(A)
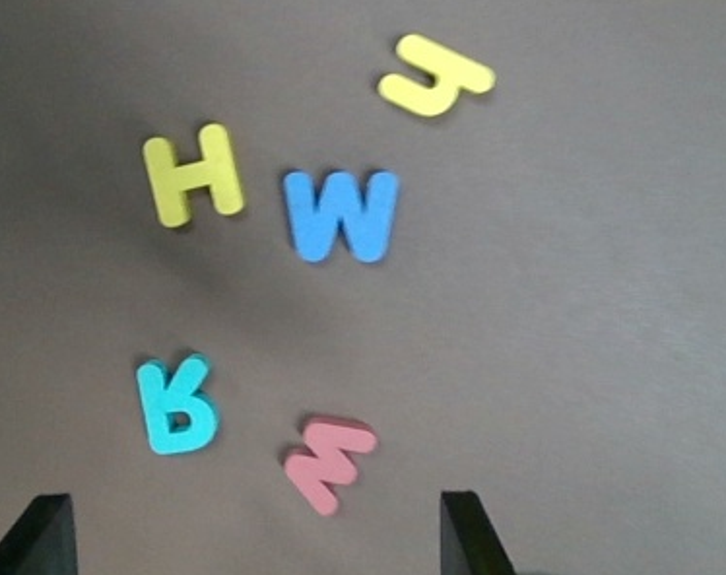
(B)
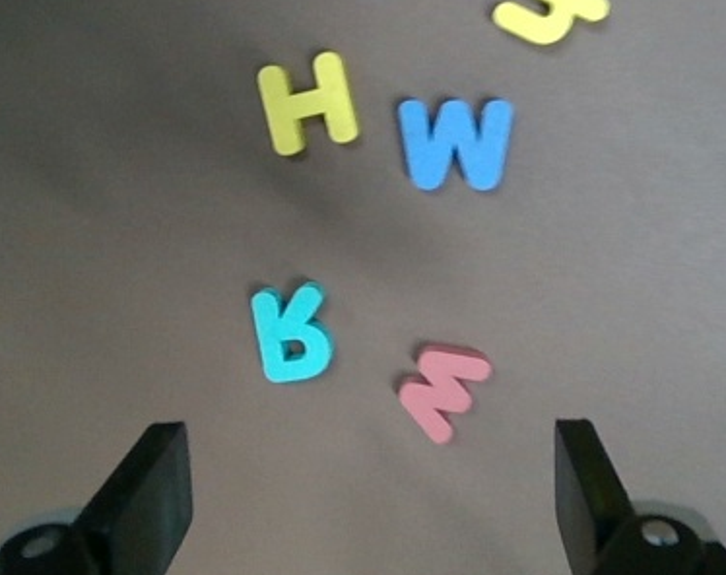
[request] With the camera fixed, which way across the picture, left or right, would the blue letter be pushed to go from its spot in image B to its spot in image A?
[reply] left
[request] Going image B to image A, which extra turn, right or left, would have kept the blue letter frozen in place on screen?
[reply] left
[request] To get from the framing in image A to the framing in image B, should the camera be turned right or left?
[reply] left
